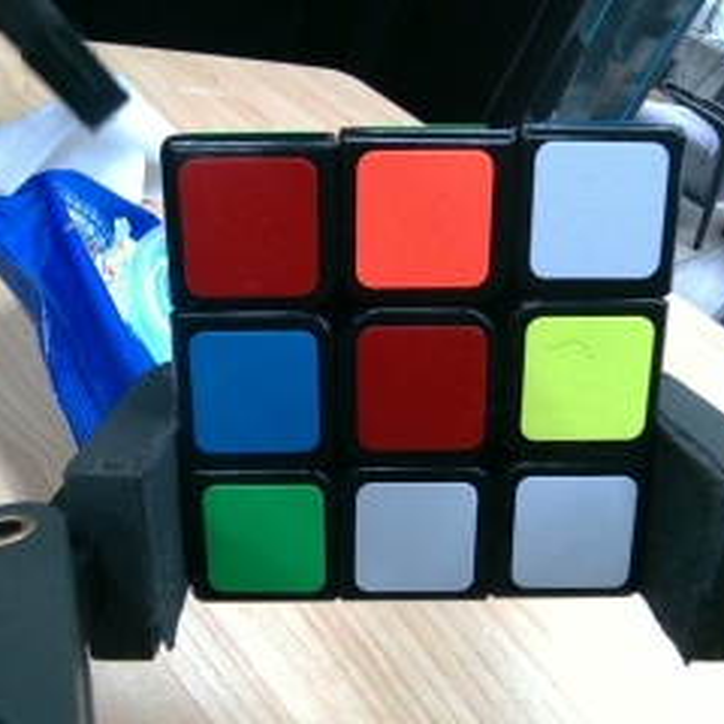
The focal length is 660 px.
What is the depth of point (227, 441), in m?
0.080
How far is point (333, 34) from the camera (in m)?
1.443
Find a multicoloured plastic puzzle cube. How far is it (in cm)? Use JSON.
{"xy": [420, 269], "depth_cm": 7.6}
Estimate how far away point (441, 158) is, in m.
0.073
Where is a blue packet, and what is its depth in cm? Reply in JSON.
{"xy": [67, 239], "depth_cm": 19.0}
